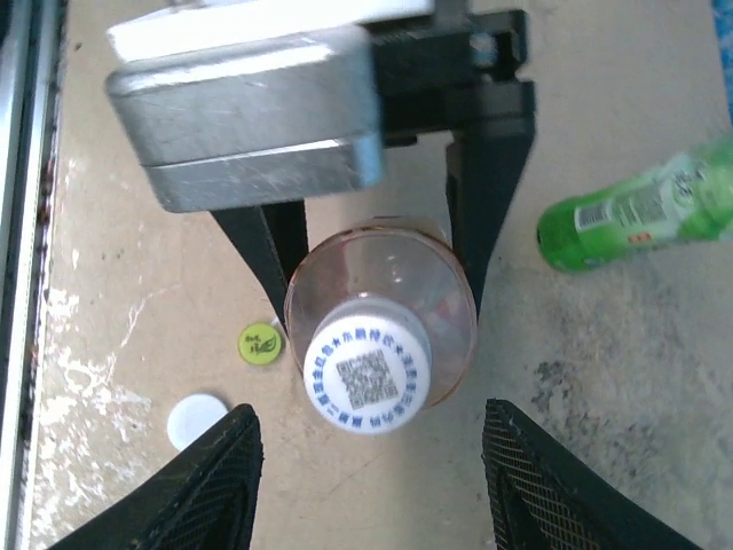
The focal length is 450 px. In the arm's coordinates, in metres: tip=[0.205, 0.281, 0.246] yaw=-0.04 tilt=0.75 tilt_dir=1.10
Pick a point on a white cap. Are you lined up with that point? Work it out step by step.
White cap: pixel (368, 358)
Going straight down, the gripper lands at: (361, 420)
Gap right in the image ≈ 0.000 m
Gap up in the image ≈ 0.014 m
Image right, in the arm's axes = (cos(yaw), sin(yaw)) = (cos(-0.04), sin(-0.04)) = (0.999, -0.040)
Image up, in the arm's axes = (-sin(yaw), cos(yaw)) = (0.040, 0.999)
Move = gap right × image right + gap up × image up = 0.000 × (0.999, -0.040) + 0.014 × (0.040, 0.999) = (0.001, 0.014) m
Goal = tip + move = (0.205, 0.281) + (0.001, 0.014) = (0.206, 0.295) m
Distance to move = √(0.001² + 0.014²) = 0.014 m
Lined up (within 0.02 m)? 0.014 < 0.02, so yes
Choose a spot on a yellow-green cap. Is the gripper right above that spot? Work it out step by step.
Yellow-green cap: pixel (260, 340)
Going straight down, the gripper lands at: (361, 420)
Gap right in the image ≈ 0.004 m
Gap up in the image ≈ 0.025 m
Image right, in the arm's axes = (cos(yaw), sin(yaw)) = (cos(-0.04), sin(-0.04)) = (0.999, -0.040)
Image up, in the arm's axes = (-sin(yaw), cos(yaw)) = (0.040, 0.999)
Move = gap right × image right + gap up × image up = 0.004 × (0.999, -0.040) + 0.025 × (0.040, 0.999) = (0.005, 0.025) m
Goal = tip + move = (0.205, 0.281) + (0.005, 0.025) = (0.210, 0.306) m
Distance to move = √(0.005² + 0.025²) = 0.025 m
Lined up (within 0.02 m)? 0.025 ≥ 0.02, so no
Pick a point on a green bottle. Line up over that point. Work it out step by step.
Green bottle: pixel (678, 201)
Going straight down, the gripper lands at: (361, 420)
Gap right in the image ≈ 0.251 m
Gap up in the image ≈ 0.112 m
Image right, in the arm's axes = (cos(yaw), sin(yaw)) = (cos(-0.04), sin(-0.04)) = (0.999, -0.040)
Image up, in the arm's axes = (-sin(yaw), cos(yaw)) = (0.040, 0.999)
Move = gap right × image right + gap up × image up = 0.251 × (0.999, -0.040) + 0.112 × (0.040, 0.999) = (0.255, 0.102) m
Goal = tip + move = (0.205, 0.281) + (0.255, 0.102) = (0.460, 0.383) m
Distance to move = √(0.255² + 0.102²) = 0.275 m
Lined up already (within 0.02 m)? 0.275 ≥ 0.02, so no
